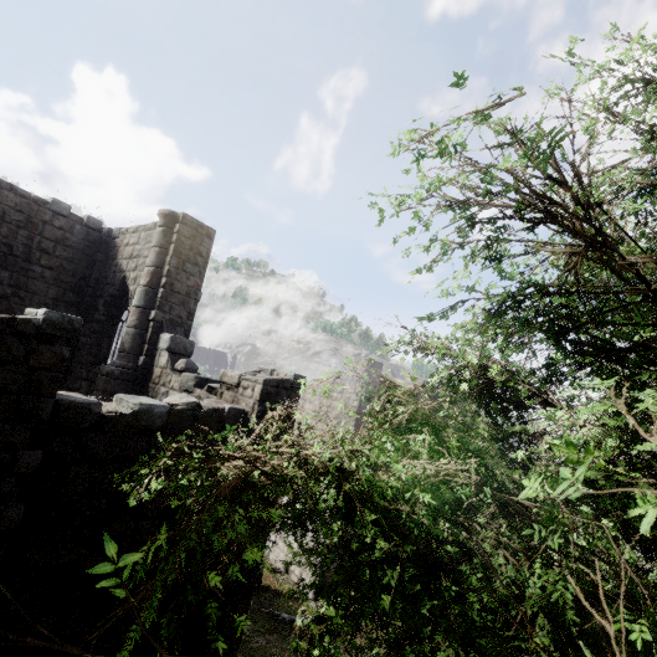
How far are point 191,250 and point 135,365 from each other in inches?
148

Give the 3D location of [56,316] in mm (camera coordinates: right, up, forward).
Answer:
(-3461, 158, 4848)

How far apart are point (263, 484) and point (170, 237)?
32.5 feet

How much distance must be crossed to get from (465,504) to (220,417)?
5.10 meters

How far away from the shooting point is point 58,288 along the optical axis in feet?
43.6

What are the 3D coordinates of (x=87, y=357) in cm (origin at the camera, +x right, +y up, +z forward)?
(-822, -97, 1306)

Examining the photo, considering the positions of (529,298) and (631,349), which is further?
(631,349)

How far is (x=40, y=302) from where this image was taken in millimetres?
12854

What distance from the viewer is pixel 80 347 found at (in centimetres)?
1344

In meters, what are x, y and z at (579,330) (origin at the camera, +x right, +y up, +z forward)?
(1.85, -0.02, 3.07)

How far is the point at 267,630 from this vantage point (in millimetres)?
16168

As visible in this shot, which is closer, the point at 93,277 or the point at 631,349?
the point at 631,349

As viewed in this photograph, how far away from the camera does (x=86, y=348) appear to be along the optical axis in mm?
13183

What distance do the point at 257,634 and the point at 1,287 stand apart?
52.2ft

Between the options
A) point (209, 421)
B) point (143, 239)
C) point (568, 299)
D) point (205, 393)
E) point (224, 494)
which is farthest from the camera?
point (143, 239)

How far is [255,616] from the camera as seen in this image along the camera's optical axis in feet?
54.8

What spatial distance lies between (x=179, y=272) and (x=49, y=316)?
6933mm

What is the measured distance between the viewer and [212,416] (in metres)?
7.47

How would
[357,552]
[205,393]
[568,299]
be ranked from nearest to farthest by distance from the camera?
1. [568,299]
2. [357,552]
3. [205,393]

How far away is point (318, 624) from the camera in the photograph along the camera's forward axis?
780 cm

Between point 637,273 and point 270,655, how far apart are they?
17.8 m

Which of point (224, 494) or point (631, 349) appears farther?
point (631, 349)

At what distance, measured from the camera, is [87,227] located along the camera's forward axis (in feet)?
45.5
